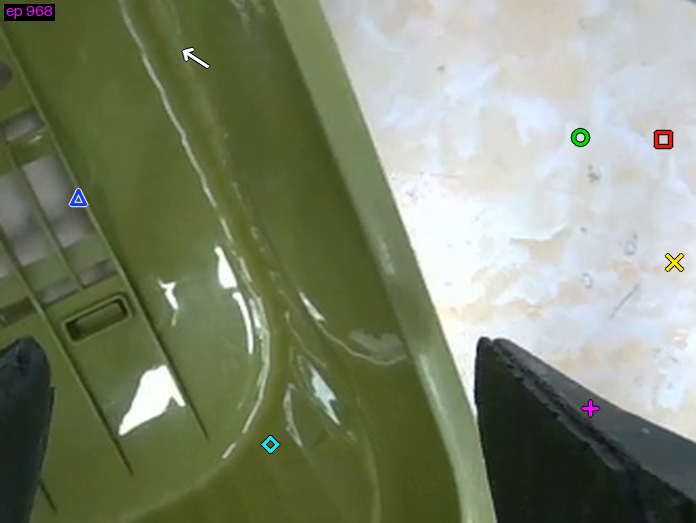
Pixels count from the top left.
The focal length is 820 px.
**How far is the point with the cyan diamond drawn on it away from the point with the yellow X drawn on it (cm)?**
20.2

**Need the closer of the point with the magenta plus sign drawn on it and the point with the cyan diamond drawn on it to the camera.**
point with the magenta plus sign drawn on it

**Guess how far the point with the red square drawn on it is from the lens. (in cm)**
36.4

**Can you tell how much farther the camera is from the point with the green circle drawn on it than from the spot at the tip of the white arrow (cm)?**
8.7

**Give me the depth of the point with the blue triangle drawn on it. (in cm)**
28.2

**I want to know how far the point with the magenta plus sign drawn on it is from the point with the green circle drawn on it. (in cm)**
26.1

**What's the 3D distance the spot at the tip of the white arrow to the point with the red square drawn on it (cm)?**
21.3

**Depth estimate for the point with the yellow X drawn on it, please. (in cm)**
37.9

